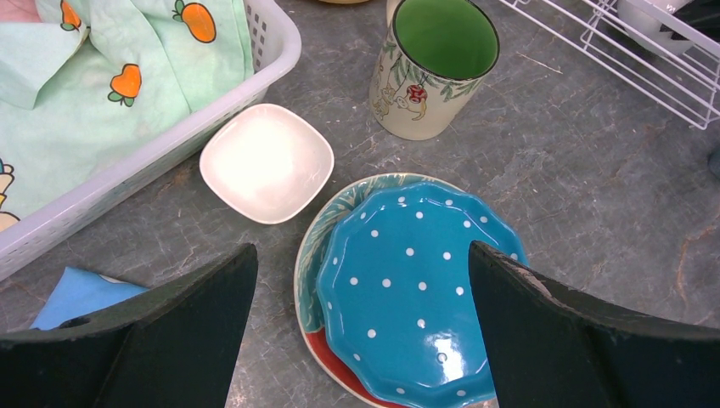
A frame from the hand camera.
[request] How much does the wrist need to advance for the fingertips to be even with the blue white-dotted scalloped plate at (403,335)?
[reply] 1.3 inches
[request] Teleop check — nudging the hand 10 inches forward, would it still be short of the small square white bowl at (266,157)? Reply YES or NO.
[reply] NO
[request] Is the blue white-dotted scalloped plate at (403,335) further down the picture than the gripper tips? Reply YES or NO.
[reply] YES
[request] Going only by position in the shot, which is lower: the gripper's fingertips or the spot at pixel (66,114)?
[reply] the gripper's fingertips
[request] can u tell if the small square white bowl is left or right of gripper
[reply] left
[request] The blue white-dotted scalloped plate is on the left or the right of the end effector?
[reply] right
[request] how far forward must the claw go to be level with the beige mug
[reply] 11.4 inches
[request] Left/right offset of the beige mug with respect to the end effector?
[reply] right by 3.2 inches
